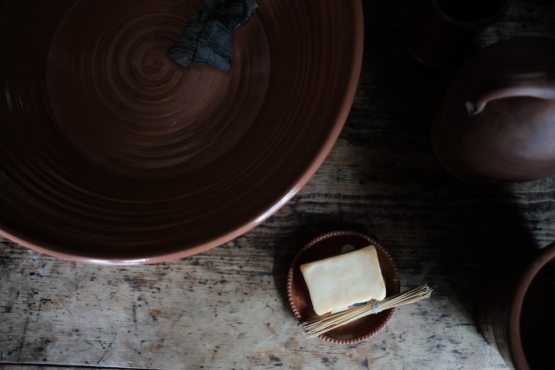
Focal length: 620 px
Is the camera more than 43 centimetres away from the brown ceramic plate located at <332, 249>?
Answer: Yes
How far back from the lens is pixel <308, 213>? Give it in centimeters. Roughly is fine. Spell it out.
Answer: Seventy-five centimetres
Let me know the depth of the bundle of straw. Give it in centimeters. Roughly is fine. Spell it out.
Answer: Seventy-one centimetres
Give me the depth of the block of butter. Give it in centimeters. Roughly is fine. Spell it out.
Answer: Seventy-one centimetres
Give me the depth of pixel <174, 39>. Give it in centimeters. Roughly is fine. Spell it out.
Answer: Seventy-seven centimetres
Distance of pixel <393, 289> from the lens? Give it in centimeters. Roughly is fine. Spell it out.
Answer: Seventy-two centimetres
